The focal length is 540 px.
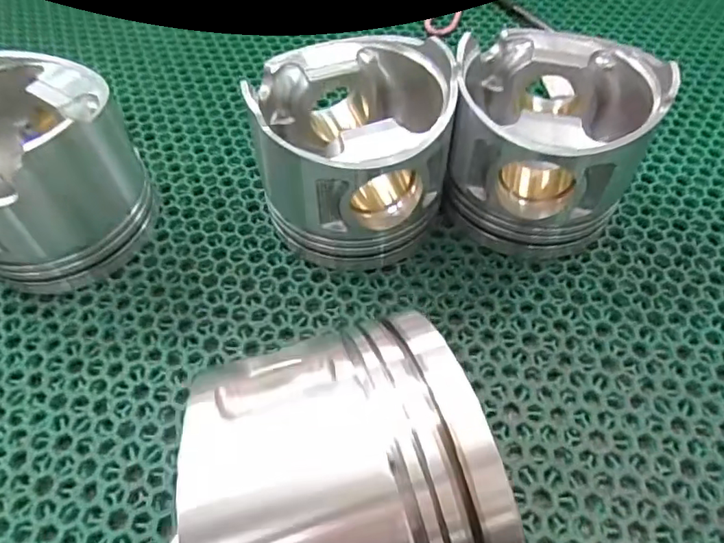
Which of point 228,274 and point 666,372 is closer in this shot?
point 666,372

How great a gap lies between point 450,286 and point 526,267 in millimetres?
50

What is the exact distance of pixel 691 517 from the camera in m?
0.251

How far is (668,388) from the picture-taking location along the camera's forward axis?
0.941ft

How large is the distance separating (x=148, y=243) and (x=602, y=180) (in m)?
0.271

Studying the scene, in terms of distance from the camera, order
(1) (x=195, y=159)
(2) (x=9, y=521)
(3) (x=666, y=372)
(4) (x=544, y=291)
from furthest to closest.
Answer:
(1) (x=195, y=159) → (4) (x=544, y=291) → (3) (x=666, y=372) → (2) (x=9, y=521)

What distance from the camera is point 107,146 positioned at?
30.6 cm

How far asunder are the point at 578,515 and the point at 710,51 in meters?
0.412

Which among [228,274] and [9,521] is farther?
[228,274]

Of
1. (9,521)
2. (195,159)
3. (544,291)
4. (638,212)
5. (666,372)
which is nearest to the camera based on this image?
(9,521)

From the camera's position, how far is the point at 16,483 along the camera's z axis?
26.3 cm

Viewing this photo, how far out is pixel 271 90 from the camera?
311 mm

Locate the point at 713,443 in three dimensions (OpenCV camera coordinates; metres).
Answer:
(0.175, 0.086, 0.270)

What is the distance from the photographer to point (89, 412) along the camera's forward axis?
284mm

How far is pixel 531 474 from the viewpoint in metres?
0.264

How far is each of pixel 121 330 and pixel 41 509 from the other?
0.097 metres

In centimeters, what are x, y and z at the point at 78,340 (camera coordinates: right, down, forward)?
(-16.1, 3.9, 30.7)

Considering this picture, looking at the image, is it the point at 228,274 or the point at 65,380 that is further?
the point at 228,274

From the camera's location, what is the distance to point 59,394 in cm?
29.0

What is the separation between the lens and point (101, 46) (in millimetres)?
471

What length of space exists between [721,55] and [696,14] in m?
0.062

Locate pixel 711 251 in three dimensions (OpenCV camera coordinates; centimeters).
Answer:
(21.5, -1.2, 33.5)

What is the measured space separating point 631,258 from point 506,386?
4.77 inches
